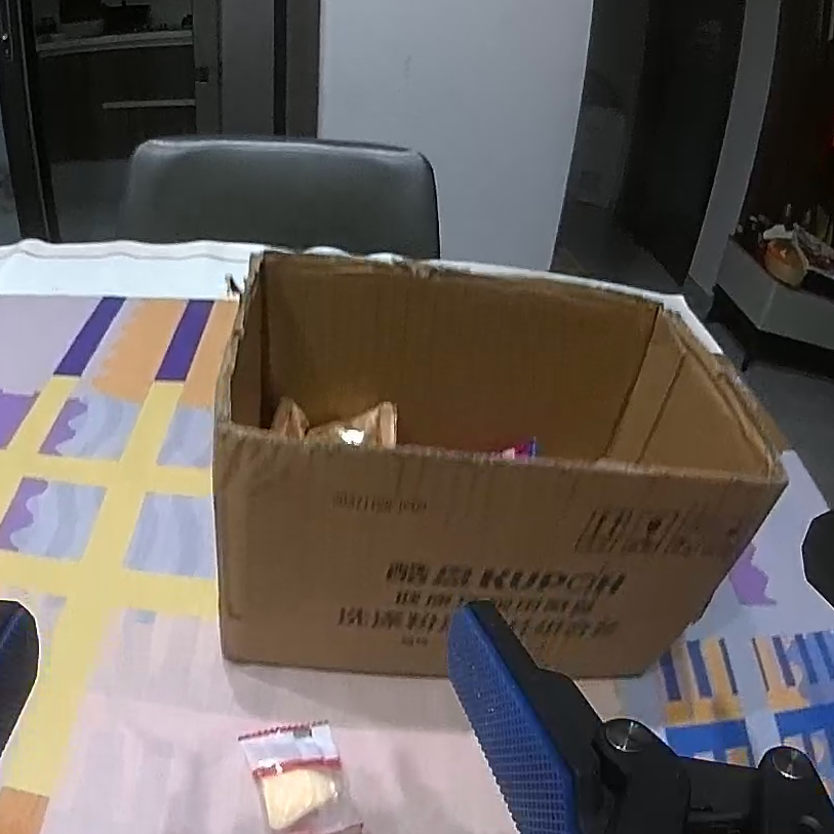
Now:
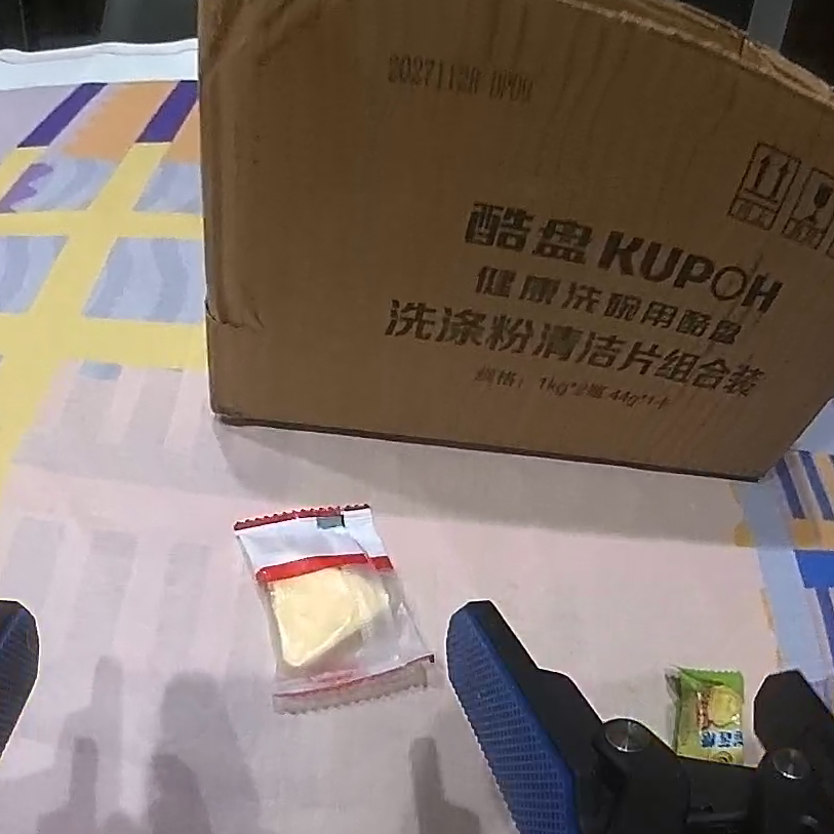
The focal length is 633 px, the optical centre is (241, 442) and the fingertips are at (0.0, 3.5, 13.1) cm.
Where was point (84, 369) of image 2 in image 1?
[129, 615]
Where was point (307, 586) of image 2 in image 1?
[284, 780]
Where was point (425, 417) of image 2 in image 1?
[368, 660]
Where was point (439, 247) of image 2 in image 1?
[369, 583]
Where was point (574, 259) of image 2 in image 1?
[461, 584]
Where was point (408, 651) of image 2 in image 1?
[348, 820]
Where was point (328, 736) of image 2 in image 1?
out of view
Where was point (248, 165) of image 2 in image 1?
[245, 543]
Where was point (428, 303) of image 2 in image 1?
[364, 608]
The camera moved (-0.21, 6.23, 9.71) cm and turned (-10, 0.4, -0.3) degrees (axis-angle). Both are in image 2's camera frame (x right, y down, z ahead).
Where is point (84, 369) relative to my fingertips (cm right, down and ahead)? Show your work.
Same point in image 1: (129, 615)
Lens distortion: too large to triangulate
Estimated depth: about 23.7 cm
Right of the camera = (x - centre x) * depth / focal length = (84 - 241) * 23.7 / 633 = -5.9 cm
Down from the camera = (y - centre y) * depth / focal length = (369 - 442) * 23.7 / 633 = -2.7 cm
Offset = (right, down, depth) - fingertips = (-5.9, -2.7, 23.7) - (0.0, 3.5, 13.1) = (-5.9, -6.2, 10.6) cm
Between the fingers? no
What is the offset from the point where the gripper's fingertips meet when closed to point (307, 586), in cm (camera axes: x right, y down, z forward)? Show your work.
Same point in image 1: (284, 780)
Lens distortion: too large to triangulate
Estimated depth: about 16.9 cm
Right of the camera = (x - centre x) * depth / focal length = (307 - 241) * 16.9 / 633 = 1.8 cm
Down from the camera = (y - centre y) * depth / focal length = (586 - 442) * 16.9 / 633 = 3.8 cm
Offset = (right, down, depth) - fingertips = (1.8, 3.8, 16.9) - (0.0, 3.5, 13.1) = (1.8, 0.3, 3.8) cm
Between the fingers? no
